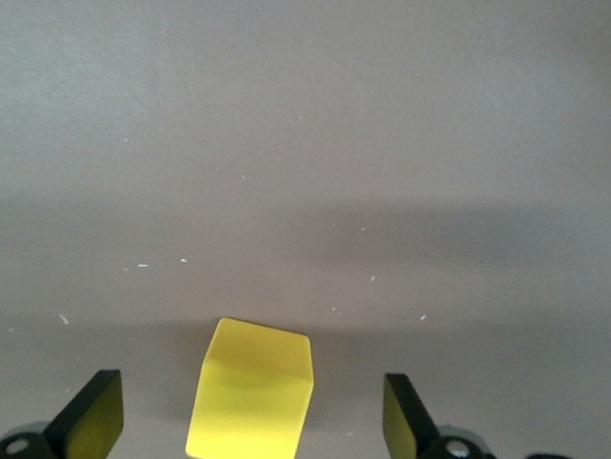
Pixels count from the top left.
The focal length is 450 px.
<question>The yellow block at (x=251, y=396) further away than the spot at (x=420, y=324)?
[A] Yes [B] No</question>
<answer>B</answer>
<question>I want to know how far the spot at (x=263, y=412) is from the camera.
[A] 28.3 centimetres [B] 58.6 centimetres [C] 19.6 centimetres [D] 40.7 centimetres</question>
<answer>C</answer>
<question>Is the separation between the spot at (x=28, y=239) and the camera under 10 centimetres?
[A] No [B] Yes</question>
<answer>A</answer>
